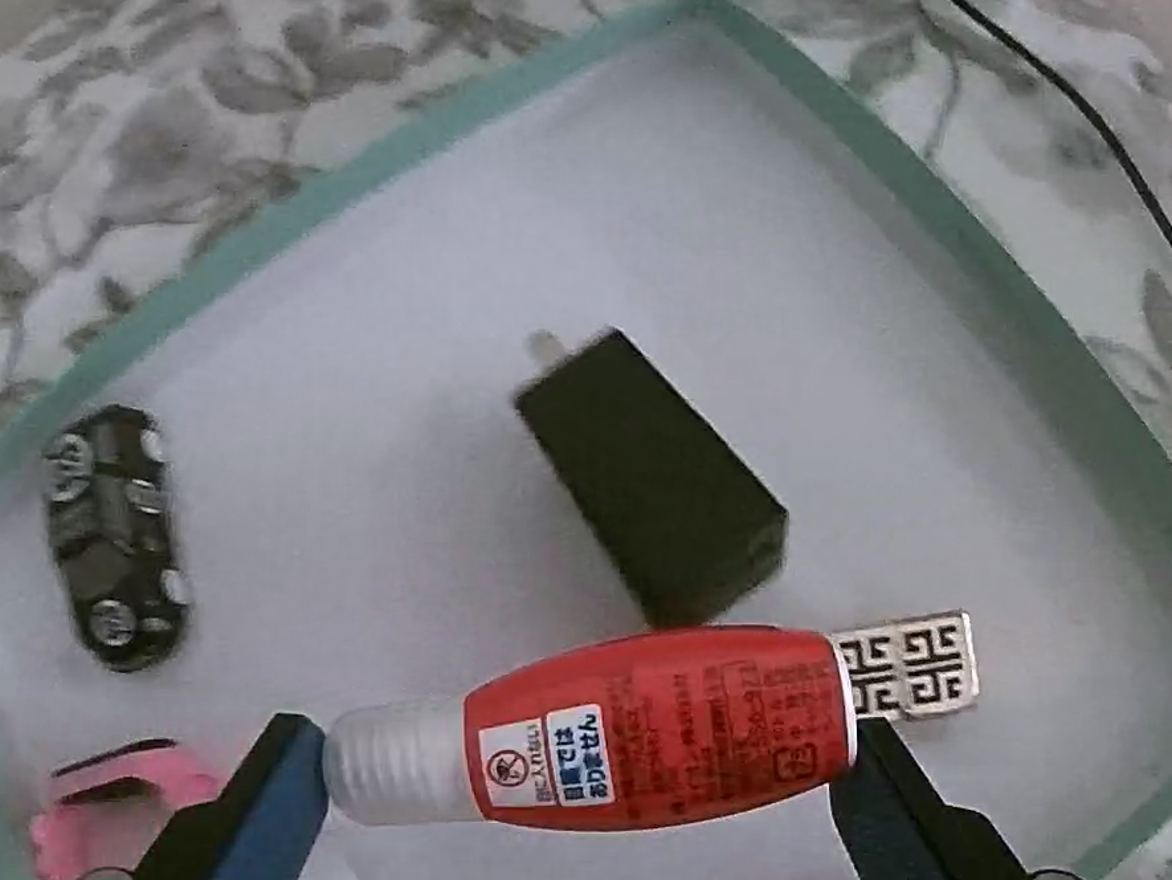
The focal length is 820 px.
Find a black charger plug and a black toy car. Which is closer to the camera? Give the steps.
Black charger plug: at (649, 485), depth ≈ 14.3 cm
Black toy car: at (118, 532), depth ≈ 18.4 cm
Depths: 14.3 < 18.4
Closer: black charger plug
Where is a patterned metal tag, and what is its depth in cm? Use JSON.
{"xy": [914, 664], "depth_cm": 14.8}
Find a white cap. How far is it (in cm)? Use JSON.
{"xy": [404, 764], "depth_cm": 10.8}
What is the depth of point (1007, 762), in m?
0.15
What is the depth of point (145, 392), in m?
0.22
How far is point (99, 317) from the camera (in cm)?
23.8
